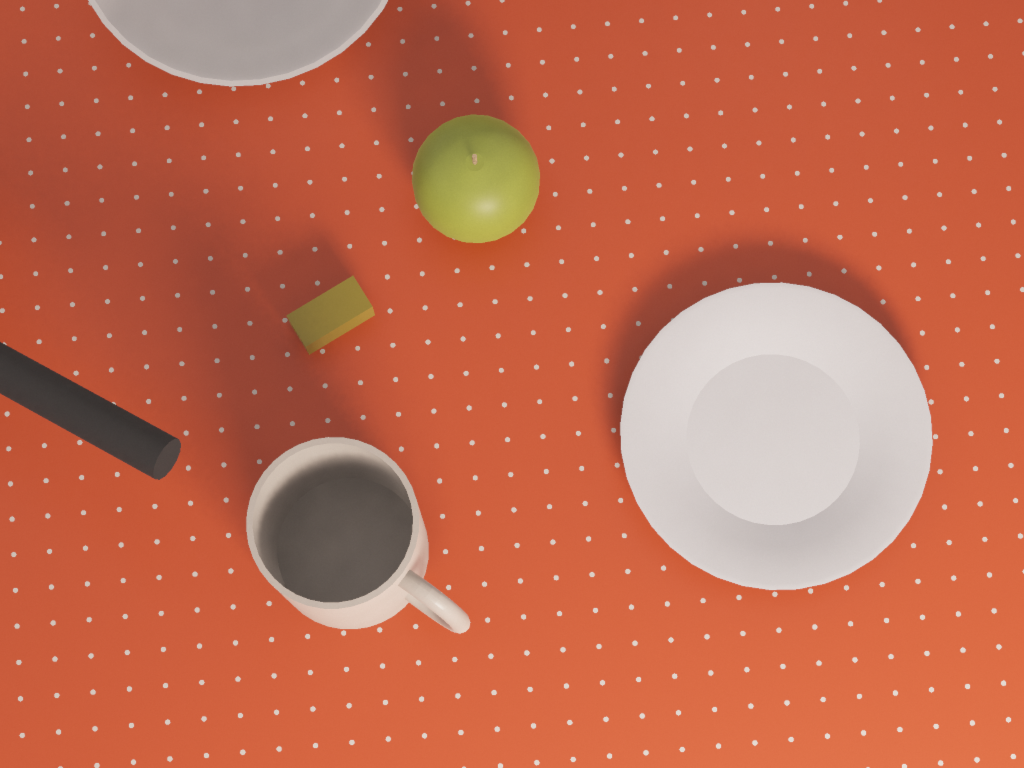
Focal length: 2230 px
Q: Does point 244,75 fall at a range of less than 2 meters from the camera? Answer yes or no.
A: yes
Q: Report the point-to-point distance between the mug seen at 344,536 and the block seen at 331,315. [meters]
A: 0.12
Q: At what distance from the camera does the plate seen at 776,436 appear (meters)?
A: 1.17
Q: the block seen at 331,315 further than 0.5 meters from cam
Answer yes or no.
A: yes
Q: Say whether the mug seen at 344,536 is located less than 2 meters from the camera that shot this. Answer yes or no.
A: yes
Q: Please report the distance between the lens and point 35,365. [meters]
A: 1.07
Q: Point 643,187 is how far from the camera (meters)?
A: 1.20
